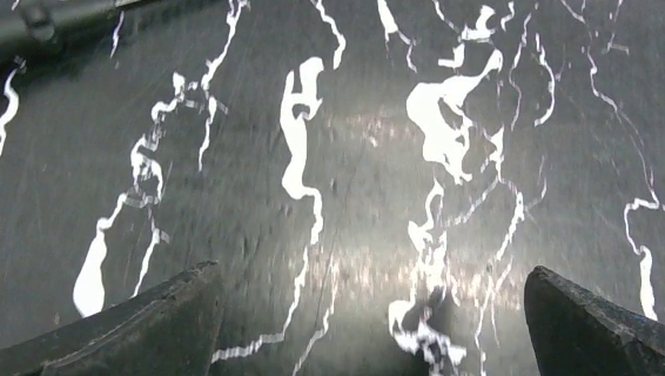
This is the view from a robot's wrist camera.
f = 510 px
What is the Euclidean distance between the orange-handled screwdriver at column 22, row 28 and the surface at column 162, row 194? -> Approximately 63 millimetres
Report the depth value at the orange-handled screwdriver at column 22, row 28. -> Approximately 163 millimetres
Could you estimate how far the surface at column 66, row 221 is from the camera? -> Approximately 165 millimetres
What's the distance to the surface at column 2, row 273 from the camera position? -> Approximately 159 millimetres
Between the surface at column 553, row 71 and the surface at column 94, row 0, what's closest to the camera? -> The surface at column 94, row 0
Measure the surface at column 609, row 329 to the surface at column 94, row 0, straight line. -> Approximately 175 millimetres
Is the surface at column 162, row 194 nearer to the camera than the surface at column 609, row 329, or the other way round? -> The surface at column 609, row 329
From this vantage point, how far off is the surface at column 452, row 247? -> Approximately 180 millimetres
